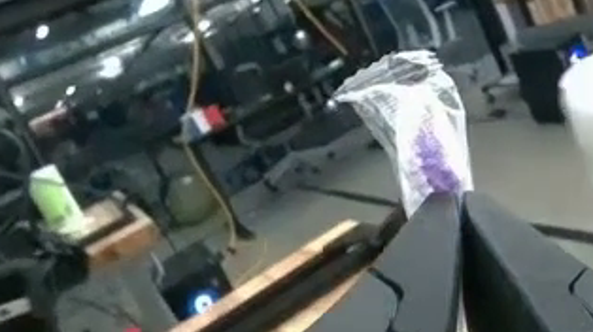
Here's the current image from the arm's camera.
Q: Determine whether the spot at (318, 199) is positioned at a distance of less than 3 m from the camera. True or false?
A: False.
Q: What's the depth to the spot at (38, 114)? Report lengths in meters. Just the number.
A: 4.53
Q: Estimate the camera's range to the spot at (121, 142). Report lengths in meters. Just the number.
A: 4.61
Q: Tell me the distance from the viewpoint to the spot at (135, 119). Report lengths in meters. Just the number.
A: 4.60
Q: Can you measure the spot at (248, 161) to the spot at (308, 19)? Report lengths in meters. Just the number.
A: 1.18
Q: In three-dimensional space, how far apart are the spot at (121, 142) and the spot at (318, 199)? Report lengths in meters. Just the number.
A: 1.46
Q: If I'm looking through this camera, how far away is the spot at (248, 161)? Report lengths in meters. Just the number.
A: 4.75
